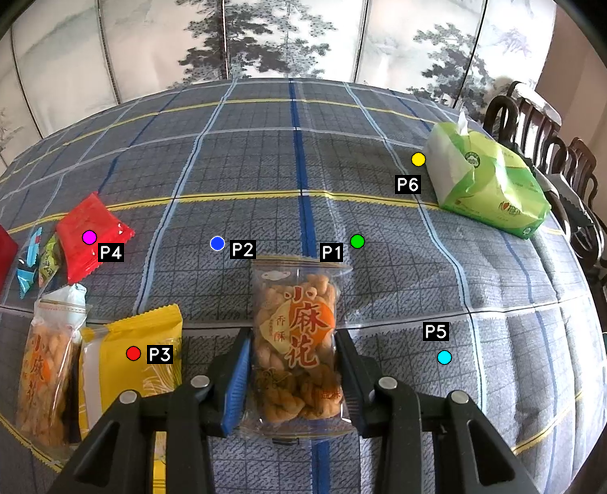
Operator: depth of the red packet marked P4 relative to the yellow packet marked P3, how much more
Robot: The difference in camera distance, the red packet marked P4 minus the yellow packet marked P3, is 0.038m.
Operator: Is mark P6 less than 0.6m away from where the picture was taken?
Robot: yes
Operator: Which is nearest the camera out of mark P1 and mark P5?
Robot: Of mark P1 and mark P5, the one in front from the camera's view is mark P5.
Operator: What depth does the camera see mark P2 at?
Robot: Mark P2 appears at a camera distance of 0.157m.
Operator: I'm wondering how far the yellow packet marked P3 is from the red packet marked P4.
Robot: The Euclidean distance from the red packet marked P4 to the yellow packet marked P3 measures 0.104m.
